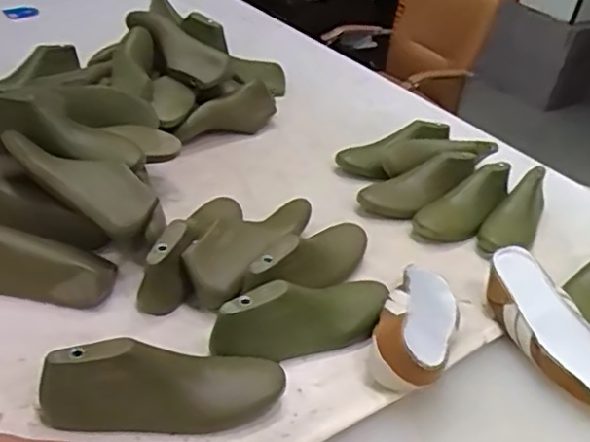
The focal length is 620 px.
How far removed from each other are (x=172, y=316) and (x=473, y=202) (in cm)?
60.0

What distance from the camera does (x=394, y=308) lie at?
2.748 feet

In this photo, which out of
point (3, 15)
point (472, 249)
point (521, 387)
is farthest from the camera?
point (3, 15)

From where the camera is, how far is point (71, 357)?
665mm

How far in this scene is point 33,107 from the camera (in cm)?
90.3

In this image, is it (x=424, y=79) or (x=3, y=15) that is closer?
(x=3, y=15)

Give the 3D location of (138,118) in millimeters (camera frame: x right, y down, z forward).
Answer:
(-276, -181, 1094)

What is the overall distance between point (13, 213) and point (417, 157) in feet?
2.382

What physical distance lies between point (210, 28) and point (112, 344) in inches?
31.48

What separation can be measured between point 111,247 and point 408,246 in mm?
504

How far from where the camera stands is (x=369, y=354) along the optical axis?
0.850 m

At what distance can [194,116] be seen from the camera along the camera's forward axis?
1187mm

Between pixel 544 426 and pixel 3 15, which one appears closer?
pixel 544 426

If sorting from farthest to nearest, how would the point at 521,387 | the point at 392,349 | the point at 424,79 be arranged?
1. the point at 424,79
2. the point at 521,387
3. the point at 392,349

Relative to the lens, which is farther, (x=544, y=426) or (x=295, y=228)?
(x=295, y=228)

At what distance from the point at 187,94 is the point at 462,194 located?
1.830 ft

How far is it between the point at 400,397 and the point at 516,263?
0.297m

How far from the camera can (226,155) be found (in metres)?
1.184

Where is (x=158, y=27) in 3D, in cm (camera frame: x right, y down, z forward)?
(-25.0, -35.3, 113.3)

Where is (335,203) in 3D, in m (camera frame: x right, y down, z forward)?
(0.075, -0.031, 1.145)

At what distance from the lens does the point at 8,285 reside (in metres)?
0.836

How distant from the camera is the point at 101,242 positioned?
923mm

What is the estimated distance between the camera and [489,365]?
0.846 m
